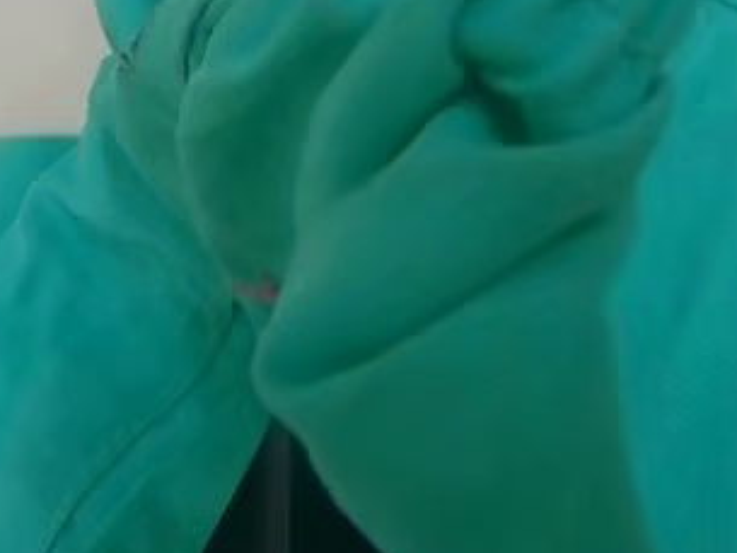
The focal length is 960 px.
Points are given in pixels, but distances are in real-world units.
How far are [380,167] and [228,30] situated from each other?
0.058 ft

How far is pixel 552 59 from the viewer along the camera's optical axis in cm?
6.5

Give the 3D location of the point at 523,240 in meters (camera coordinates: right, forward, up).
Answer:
(0.010, 0.061, 0.002)

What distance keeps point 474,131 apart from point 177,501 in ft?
0.166

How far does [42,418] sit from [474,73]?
6.3cm

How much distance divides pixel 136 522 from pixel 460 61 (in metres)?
0.057

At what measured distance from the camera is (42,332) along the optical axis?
105mm

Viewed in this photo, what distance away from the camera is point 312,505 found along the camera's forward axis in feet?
0.207

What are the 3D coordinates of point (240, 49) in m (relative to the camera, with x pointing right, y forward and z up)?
(-0.009, 0.069, 0.016)

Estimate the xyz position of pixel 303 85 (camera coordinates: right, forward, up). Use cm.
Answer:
(-0.5, 6.7, 1.3)

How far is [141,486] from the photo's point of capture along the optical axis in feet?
0.313

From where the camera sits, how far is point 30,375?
0.104 metres

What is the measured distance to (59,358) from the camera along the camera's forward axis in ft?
0.339

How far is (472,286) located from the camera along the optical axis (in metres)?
0.062

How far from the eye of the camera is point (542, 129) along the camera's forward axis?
64 millimetres

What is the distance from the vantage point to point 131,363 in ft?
0.333
